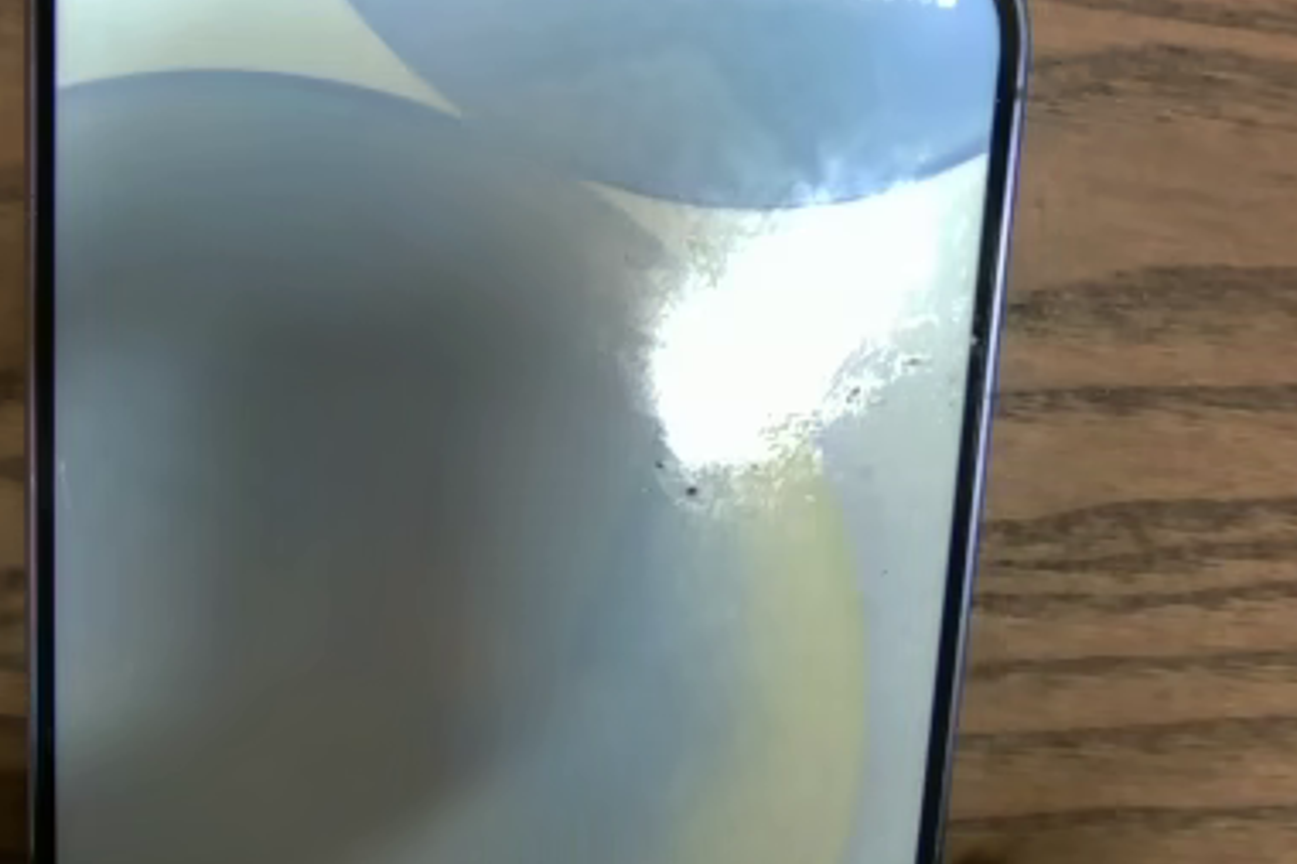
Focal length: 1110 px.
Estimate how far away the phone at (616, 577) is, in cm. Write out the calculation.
Actual size ≈ 8.1 cm
Endpoints: (35, 577), (967, 577)
Apparent size = 967 - 35 = 932 px
Depth = focal length * actual size / apparent size = 1110 * 8.1 / 932 = 9.6 cm
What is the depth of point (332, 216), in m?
0.089
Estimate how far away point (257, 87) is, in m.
0.087
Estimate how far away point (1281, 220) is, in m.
0.099
